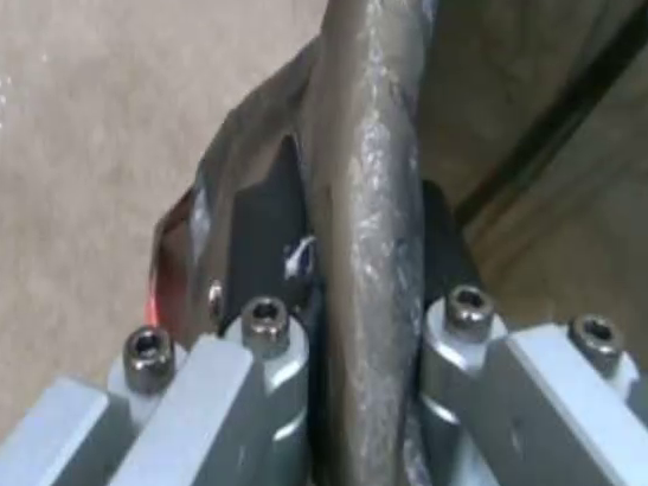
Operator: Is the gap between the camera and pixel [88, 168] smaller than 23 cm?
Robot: No.
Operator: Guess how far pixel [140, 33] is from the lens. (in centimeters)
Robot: ~56 cm.
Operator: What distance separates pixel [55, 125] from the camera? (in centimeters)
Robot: ~48 cm.
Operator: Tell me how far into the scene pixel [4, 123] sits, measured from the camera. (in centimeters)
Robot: ~46 cm.
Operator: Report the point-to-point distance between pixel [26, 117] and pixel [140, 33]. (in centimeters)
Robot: ~14 cm.
